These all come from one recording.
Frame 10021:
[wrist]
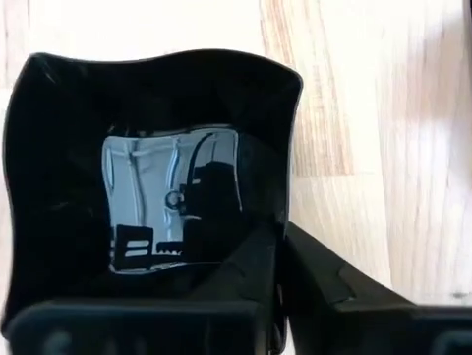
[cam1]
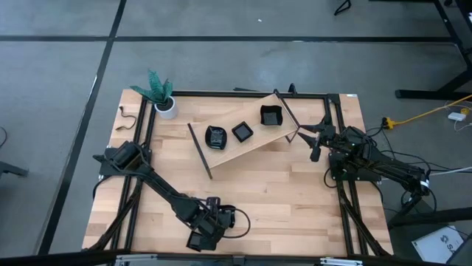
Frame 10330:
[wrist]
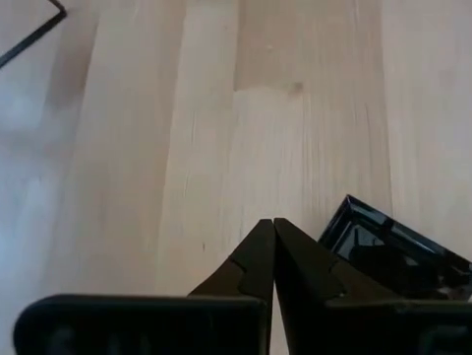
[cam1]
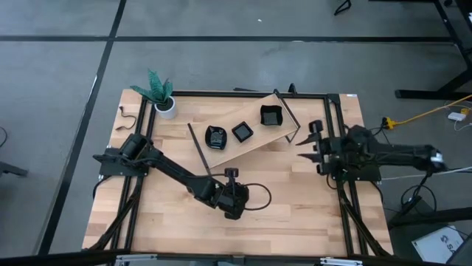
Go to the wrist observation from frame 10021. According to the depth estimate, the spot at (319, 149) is 13 cm from the camera.
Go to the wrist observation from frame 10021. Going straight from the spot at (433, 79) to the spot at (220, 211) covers 11 cm.
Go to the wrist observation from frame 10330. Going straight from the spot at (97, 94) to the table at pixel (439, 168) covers 25 cm.
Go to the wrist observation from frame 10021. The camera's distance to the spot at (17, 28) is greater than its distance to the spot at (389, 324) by 9 cm.
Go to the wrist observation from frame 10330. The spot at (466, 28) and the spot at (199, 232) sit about 19 cm from each other.
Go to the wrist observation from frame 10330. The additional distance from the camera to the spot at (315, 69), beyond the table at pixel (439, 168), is 4 cm.
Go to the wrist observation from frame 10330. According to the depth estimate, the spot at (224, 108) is 22 cm from the camera.
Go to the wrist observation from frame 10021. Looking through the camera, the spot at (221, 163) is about 13 cm away.
